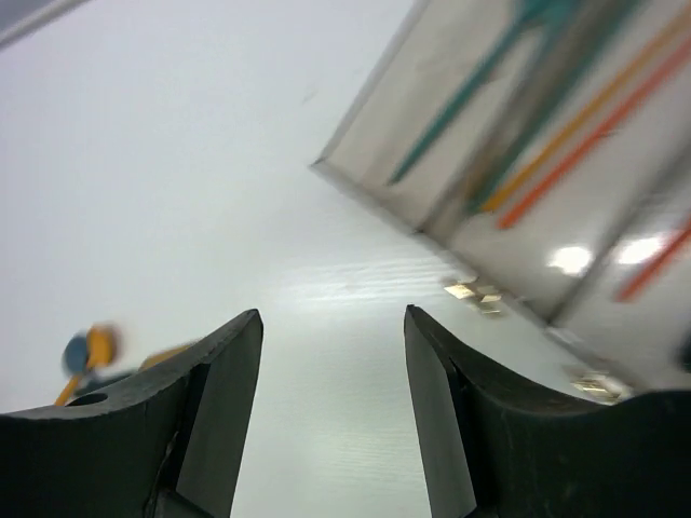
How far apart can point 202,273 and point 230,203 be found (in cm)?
6.7

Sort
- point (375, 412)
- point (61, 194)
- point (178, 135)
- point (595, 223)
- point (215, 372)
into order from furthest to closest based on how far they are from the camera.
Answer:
point (61, 194) → point (178, 135) → point (375, 412) → point (595, 223) → point (215, 372)

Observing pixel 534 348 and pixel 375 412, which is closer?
pixel 534 348

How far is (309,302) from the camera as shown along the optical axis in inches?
12.85

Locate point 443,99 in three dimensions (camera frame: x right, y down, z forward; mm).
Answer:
(65, -111, 290)

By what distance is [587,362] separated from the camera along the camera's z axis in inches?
9.59

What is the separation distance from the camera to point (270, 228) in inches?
13.65

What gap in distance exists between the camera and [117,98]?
0.443 meters

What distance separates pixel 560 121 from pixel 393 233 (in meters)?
0.125

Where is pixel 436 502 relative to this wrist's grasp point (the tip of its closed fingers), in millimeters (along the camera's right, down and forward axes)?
(26, 37, -49)

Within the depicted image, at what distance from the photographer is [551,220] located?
0.257 metres

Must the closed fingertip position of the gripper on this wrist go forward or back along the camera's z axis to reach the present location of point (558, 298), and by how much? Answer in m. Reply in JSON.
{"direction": "forward", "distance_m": 0.103}

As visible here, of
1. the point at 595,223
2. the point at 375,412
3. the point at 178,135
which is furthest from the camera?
the point at 178,135

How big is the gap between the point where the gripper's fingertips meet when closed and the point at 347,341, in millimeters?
166

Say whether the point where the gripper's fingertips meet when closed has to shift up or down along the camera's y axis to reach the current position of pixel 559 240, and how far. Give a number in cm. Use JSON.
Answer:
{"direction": "up", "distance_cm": 3.2}

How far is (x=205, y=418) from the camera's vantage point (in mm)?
90

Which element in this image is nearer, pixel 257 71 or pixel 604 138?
pixel 604 138

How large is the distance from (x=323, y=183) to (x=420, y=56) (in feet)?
0.373

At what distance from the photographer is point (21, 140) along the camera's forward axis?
51.8 cm

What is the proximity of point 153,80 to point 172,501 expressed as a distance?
0.441m

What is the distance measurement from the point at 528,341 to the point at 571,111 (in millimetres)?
141

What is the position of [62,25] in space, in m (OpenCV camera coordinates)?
(-0.336, -0.279, 0.496)

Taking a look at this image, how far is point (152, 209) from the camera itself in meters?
0.408

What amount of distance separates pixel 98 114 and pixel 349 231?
33.2cm

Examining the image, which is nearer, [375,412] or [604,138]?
[604,138]

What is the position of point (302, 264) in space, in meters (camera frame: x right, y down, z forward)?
(-0.035, 0.002, 0.331)

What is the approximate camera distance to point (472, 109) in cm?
28.1
